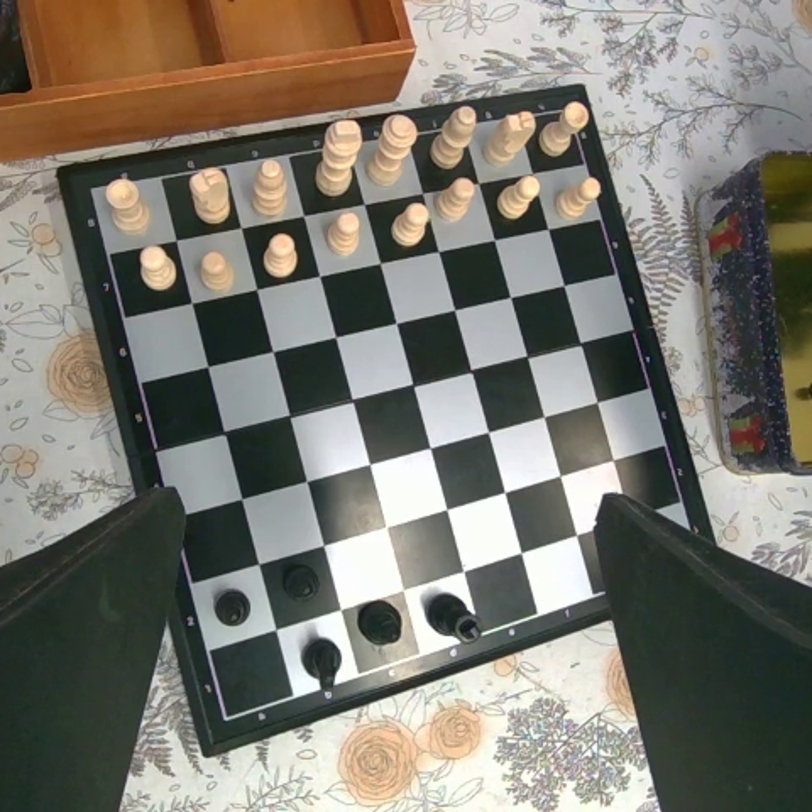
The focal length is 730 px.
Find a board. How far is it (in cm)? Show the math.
Pixel: (391, 406)
Edge pixels: (130, 462), (651, 330)
Span in pixels = √((651 - 130)² + (462 - 330)²) = 537 px
Real span ≈ 27.7 cm
Depth = focal length · real span / span in pixels = 730 · 27.7 / 537 = 37.7 cm
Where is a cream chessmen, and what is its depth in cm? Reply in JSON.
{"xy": [122, 193], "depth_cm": 31.5}
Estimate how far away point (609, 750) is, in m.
0.385
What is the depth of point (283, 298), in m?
0.356
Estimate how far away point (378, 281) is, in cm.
36.6
